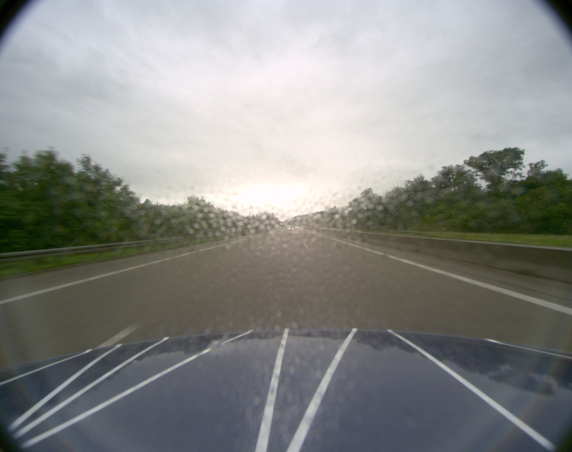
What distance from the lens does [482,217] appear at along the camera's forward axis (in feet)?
184

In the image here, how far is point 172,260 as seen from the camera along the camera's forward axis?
1073 cm

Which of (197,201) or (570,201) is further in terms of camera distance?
(570,201)

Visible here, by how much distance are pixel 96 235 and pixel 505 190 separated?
117 meters

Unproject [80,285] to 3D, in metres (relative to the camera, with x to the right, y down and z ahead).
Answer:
(-6.41, 1.77, 6.23)

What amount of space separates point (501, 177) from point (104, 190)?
12012cm

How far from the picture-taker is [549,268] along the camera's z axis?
5.32m

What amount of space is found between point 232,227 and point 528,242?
75.3 metres

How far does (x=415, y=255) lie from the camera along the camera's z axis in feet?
33.9

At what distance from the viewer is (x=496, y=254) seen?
674 centimetres

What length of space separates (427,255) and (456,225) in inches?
2815

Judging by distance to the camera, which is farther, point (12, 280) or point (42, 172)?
point (42, 172)

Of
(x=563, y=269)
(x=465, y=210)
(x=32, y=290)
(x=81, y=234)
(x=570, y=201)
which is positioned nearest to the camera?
(x=563, y=269)

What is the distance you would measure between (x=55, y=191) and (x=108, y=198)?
3.22 meters

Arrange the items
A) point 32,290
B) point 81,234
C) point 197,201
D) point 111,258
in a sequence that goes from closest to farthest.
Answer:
point 32,290
point 111,258
point 81,234
point 197,201

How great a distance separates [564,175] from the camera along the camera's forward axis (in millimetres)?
78397

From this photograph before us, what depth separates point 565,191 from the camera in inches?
2202

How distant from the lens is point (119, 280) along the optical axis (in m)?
6.66

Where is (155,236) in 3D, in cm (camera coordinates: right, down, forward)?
(-1365, 90, 2087)

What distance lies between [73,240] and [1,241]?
11.3 ft

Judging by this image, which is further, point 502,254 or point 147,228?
point 147,228

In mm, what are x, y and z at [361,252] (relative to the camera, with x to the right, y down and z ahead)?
(4430, 1417, 11938)

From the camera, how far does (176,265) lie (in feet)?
30.3
